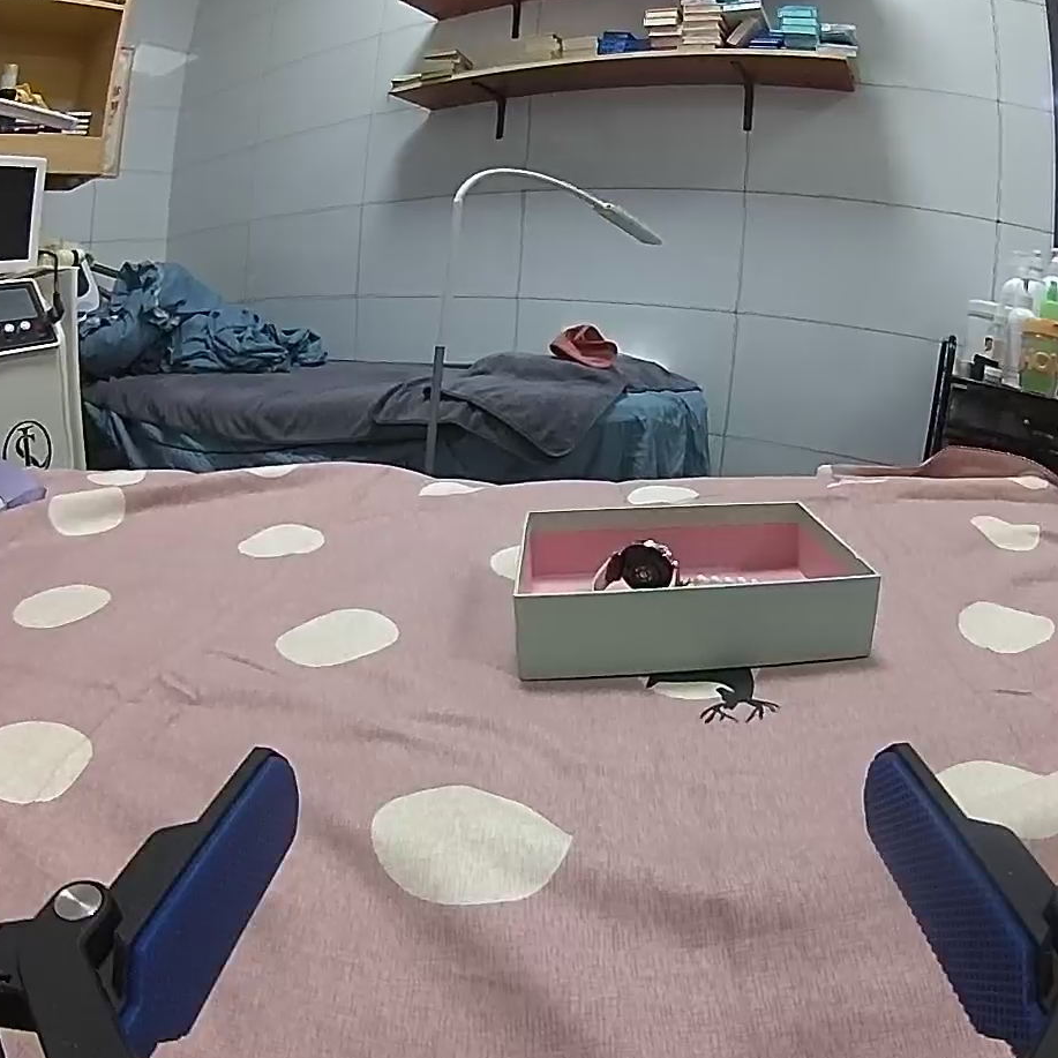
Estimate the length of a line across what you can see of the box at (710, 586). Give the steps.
Actual span ~ 19.6 cm
Edges: (514, 597), (878, 578)
Apparent span = sqrt((878 - 514)**2 + (597 - 578)**2) = 364 px
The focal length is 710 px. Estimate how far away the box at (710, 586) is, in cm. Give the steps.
Distance = focal length * actual span / apparent span = 710 * 19.6 / 364 = 38.2 cm
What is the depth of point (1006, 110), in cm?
115.7
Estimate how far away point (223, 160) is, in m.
2.210
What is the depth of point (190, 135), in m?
2.264
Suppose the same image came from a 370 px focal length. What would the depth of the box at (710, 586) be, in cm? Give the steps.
Distance = focal length * actual span / apparent span = 370 * 19.6 / 364 = 19.9 cm
